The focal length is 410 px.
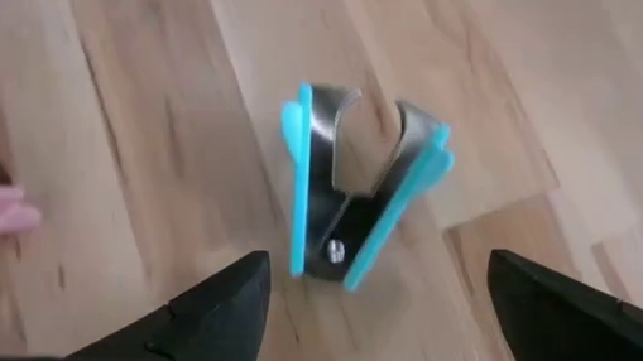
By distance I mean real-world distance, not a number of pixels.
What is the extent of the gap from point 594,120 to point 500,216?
0.05 meters

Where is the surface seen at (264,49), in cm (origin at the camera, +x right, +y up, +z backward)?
(-1.9, 4.4, -14.1)

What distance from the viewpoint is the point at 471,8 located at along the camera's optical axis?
0.14m

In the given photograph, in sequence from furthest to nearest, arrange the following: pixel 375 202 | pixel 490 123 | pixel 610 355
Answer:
1. pixel 490 123
2. pixel 375 202
3. pixel 610 355

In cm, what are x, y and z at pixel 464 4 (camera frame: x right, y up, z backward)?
(5.1, 6.3, -14.6)

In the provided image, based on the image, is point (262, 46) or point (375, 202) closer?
point (375, 202)

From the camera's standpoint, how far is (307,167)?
0.11m

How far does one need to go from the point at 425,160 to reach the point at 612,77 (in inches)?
3.38

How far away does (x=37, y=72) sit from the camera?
138 millimetres

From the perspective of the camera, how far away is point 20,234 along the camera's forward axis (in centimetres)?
12.5

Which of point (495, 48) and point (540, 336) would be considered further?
point (495, 48)

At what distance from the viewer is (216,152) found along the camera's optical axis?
5.18 inches

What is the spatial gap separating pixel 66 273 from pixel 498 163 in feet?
0.45

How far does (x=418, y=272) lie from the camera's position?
0.12m

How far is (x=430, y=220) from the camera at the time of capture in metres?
0.13

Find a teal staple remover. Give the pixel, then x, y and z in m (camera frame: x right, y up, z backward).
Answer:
[327,221], at (0.002, -0.011, -0.113)

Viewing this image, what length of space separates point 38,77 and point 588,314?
164 mm

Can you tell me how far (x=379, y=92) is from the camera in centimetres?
13.7
